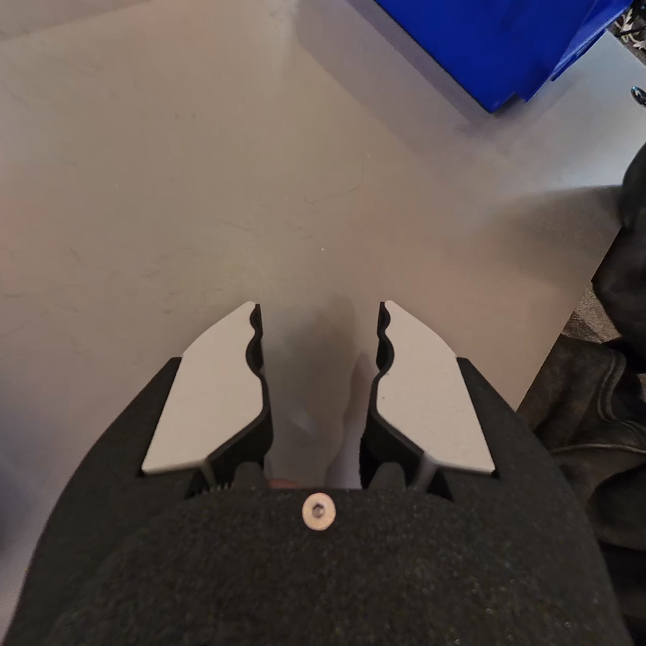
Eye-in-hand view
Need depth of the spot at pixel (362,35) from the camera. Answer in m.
0.261

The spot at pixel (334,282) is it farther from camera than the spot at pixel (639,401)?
No

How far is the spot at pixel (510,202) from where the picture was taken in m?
0.249

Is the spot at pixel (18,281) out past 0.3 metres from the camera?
No

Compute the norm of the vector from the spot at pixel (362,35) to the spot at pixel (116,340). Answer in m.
0.343

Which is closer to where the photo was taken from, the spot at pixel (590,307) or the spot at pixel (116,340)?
spot at pixel (116,340)

